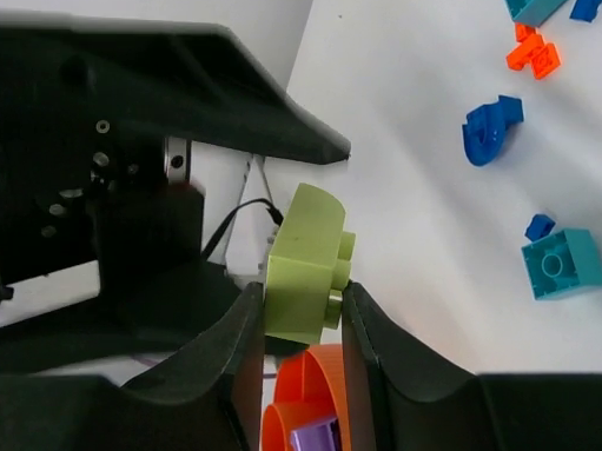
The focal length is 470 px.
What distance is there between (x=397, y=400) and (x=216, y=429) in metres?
0.025

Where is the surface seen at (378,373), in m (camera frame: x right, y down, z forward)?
(0.013, 0.024, 0.076)

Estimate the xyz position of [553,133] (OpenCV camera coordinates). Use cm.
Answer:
(15.2, -5.5, 27.3)

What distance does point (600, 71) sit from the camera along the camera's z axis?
247mm

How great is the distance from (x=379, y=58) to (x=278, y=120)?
14.72 inches

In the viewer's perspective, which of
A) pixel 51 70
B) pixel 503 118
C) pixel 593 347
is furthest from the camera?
pixel 503 118

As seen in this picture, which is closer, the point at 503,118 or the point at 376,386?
the point at 376,386

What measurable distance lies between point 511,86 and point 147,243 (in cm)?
25.3

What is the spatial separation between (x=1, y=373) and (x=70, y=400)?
17.3 centimetres

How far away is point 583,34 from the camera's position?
0.257m

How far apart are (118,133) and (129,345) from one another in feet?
0.278

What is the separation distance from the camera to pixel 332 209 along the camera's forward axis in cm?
15.7

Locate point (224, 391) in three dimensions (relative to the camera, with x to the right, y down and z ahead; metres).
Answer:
(-0.011, 0.025, 0.069)

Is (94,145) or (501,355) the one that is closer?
(94,145)

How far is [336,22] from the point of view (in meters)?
0.579

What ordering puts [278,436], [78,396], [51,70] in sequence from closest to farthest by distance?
[78,396] → [51,70] → [278,436]

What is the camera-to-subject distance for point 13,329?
6.84 inches

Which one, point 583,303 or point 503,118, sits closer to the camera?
point 583,303

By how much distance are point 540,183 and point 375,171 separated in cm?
20.2

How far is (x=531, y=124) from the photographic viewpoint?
28.9 centimetres

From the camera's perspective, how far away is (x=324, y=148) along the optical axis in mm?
137

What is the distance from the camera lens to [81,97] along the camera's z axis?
13.4 cm

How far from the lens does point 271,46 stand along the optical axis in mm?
782
